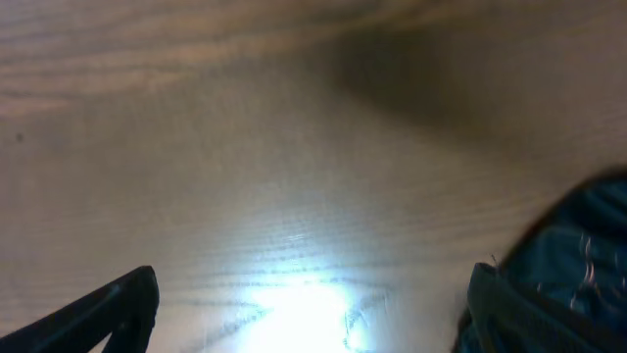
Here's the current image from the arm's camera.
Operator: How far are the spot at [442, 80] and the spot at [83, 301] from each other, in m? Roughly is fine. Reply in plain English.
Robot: The actual distance between the spot at [442, 80] and the spot at [83, 301] is close to 0.22 m.
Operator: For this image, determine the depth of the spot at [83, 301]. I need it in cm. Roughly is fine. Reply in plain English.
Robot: Looking through the camera, the spot at [83, 301] is about 7 cm away.
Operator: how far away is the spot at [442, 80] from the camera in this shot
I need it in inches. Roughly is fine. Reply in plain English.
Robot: Seen from the camera, the spot at [442, 80] lies at a depth of 8 in.
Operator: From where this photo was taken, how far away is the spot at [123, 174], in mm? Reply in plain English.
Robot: From where the picture was taken, the spot at [123, 174] is about 249 mm away.
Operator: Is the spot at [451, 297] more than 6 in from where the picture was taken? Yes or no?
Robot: Yes.
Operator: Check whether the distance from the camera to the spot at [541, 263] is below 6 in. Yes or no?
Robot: No.
